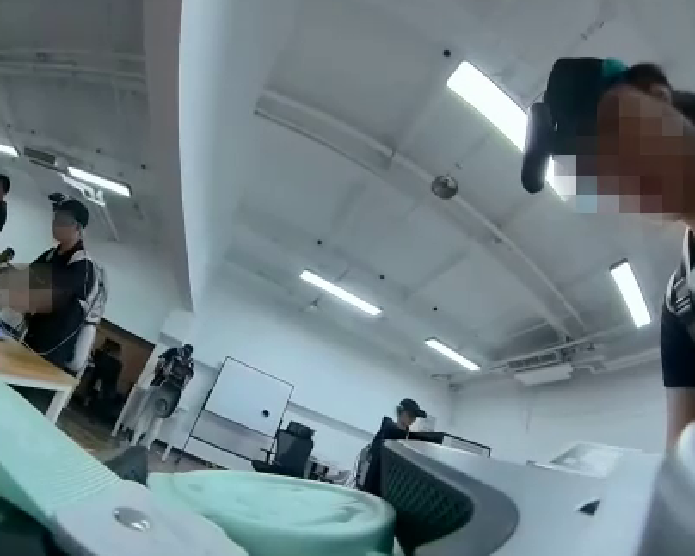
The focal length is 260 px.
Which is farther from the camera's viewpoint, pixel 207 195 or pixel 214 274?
pixel 214 274

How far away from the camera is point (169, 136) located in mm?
1181

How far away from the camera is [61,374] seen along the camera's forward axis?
0.71 meters

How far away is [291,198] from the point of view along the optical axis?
10.379ft

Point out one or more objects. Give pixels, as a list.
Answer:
- mint-green lid [295, 518]
- mint-green carrying strap [4, 432]

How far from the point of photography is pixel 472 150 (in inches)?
91.22

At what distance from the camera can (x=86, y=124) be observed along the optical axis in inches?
86.01

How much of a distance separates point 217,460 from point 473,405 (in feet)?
15.66

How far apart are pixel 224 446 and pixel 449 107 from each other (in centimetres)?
461.9

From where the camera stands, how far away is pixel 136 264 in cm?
331.8

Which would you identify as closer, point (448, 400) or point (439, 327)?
point (439, 327)

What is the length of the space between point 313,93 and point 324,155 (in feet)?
2.04

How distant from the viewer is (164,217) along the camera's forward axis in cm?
176.6

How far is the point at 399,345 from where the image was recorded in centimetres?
495.6

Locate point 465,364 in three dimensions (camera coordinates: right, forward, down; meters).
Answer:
(2.025, 4.253, 1.365)

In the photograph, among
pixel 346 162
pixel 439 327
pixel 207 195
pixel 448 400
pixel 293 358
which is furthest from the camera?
pixel 448 400

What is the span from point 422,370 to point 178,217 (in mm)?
5052

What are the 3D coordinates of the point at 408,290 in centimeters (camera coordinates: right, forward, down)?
(93.5, 409.6, 17.3)
